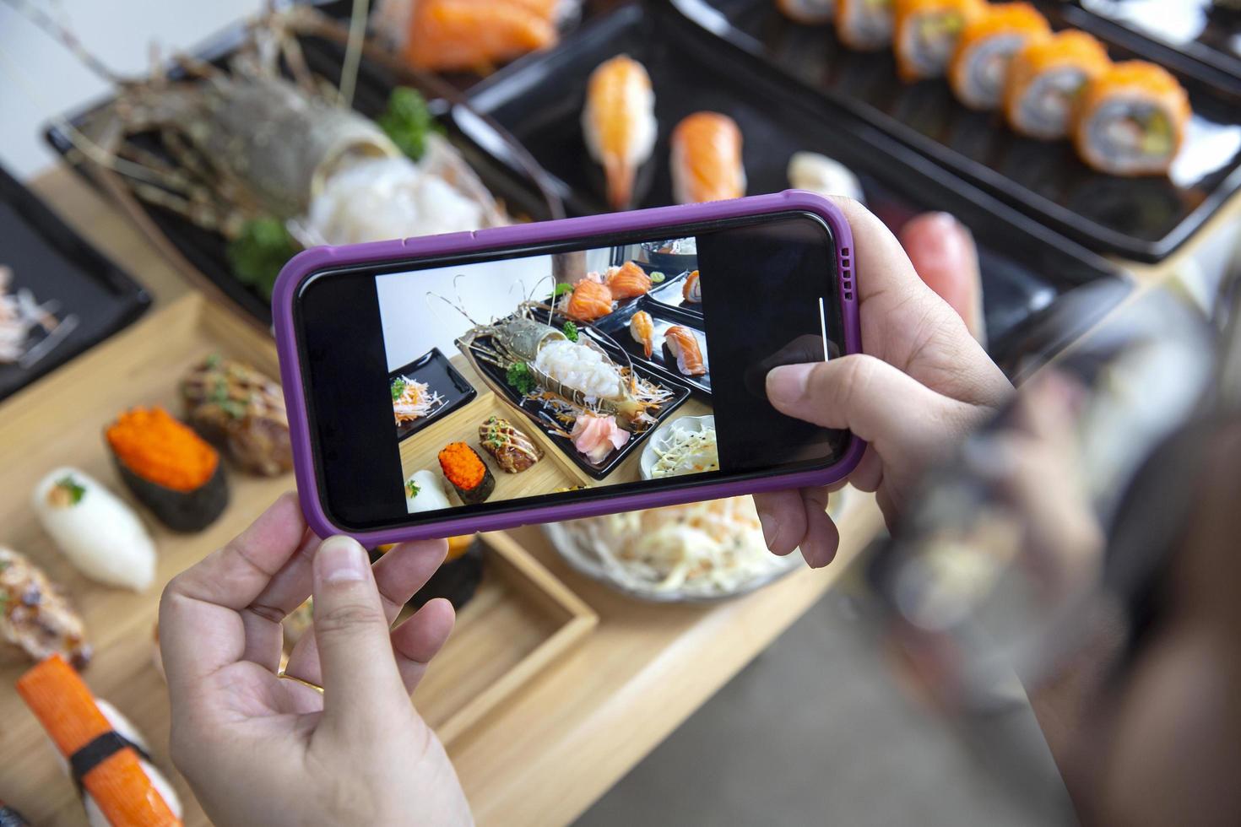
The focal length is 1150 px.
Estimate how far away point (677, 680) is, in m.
0.40
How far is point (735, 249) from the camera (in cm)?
30.8
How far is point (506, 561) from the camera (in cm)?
40.4
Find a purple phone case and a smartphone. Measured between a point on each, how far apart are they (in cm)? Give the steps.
Purple phone case: pixel (515, 240), depth ≈ 30.5 cm
Smartphone: pixel (561, 364), depth ≈ 31.2 cm
Difference in the image plane ≈ 3.5 cm
Depth difference = 31.2 − 30.5 = 0.7 cm
Total distance = √(difference in the image plane² + depth difference²) = √(3.5² + 0.7²) = 3.6 cm
